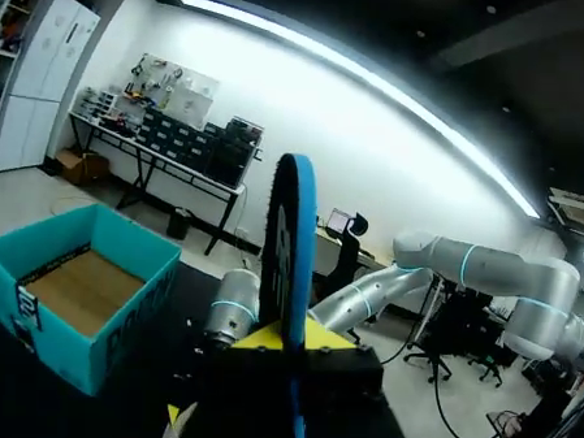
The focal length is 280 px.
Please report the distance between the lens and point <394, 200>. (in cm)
328.1 centimetres.
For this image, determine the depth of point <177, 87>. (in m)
Somewhere near 2.581 metres.
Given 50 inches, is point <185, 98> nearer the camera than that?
No.
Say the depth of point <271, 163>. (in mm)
Approximately 3109 millimetres.
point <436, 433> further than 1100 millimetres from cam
Yes.
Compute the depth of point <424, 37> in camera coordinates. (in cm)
I'd say 245.0 centimetres.
